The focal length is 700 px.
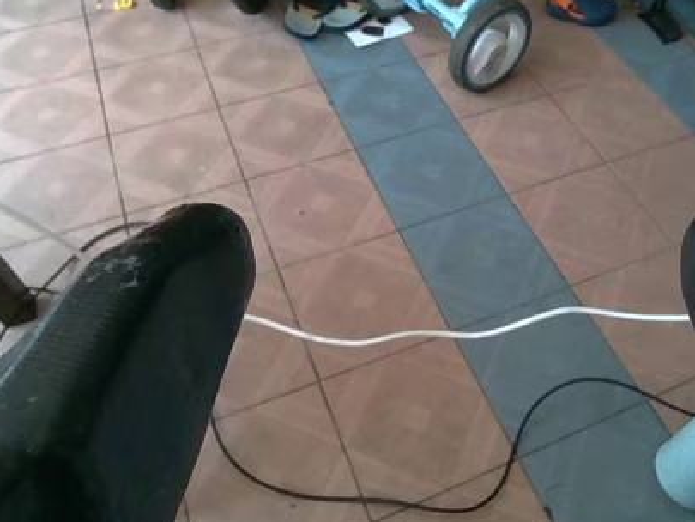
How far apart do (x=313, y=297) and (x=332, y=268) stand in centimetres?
5.4

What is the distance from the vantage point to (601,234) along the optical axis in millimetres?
1040

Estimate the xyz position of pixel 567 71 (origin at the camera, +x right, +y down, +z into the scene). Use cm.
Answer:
(41.3, -35.5, 125.5)

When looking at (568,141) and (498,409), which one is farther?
(568,141)

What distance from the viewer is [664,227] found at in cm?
104.0

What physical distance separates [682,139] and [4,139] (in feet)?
3.79

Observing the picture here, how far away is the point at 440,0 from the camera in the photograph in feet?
4.08

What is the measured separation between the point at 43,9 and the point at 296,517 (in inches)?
44.82

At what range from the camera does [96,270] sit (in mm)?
76

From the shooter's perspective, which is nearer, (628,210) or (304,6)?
(628,210)

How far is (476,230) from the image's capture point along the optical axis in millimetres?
1060

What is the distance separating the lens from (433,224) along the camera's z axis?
3.523 ft

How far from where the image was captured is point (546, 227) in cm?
105.5

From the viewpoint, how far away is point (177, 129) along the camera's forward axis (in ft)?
4.00

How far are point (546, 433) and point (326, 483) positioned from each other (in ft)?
0.91

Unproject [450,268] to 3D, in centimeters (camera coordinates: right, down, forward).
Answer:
(15.4, 1.2, 102.5)

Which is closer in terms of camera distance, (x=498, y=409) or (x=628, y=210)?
(x=498, y=409)
